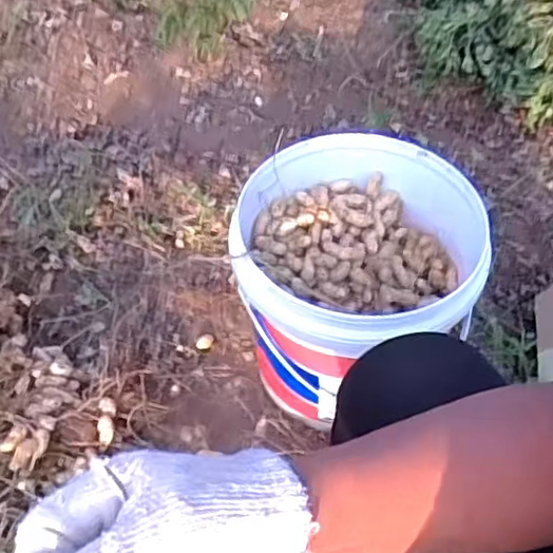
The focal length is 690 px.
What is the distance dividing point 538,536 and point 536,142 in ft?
3.71

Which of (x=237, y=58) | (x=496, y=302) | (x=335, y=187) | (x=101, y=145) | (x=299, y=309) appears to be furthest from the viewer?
(x=237, y=58)

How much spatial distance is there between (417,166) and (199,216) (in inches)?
16.68

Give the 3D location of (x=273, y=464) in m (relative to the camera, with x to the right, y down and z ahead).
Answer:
(-0.001, 0.083, 0.296)

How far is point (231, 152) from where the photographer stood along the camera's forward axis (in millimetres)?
1244

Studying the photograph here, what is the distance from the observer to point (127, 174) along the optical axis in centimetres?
117.6

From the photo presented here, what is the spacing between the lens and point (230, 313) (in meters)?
0.96

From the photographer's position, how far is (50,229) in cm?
105.6

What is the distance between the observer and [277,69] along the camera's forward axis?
4.791 ft

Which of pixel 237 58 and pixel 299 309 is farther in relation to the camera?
pixel 237 58

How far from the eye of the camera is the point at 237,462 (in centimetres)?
29.5

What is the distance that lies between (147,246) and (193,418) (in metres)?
0.35

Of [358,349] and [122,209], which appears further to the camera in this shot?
[122,209]

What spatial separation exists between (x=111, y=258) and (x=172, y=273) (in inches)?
3.93

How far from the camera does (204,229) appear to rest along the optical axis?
110.3cm

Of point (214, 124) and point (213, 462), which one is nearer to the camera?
point (213, 462)

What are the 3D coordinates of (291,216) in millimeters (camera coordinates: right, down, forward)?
(19, -67, 804)

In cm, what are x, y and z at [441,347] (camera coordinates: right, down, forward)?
(11.2, 4.9, 46.0)

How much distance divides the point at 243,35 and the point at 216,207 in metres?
0.62

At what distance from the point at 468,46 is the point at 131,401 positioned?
1.04m

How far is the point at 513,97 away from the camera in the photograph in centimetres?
137.9

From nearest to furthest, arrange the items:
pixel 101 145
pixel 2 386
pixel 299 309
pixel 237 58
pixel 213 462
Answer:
pixel 213 462
pixel 299 309
pixel 2 386
pixel 101 145
pixel 237 58

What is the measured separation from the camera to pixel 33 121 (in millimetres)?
1303
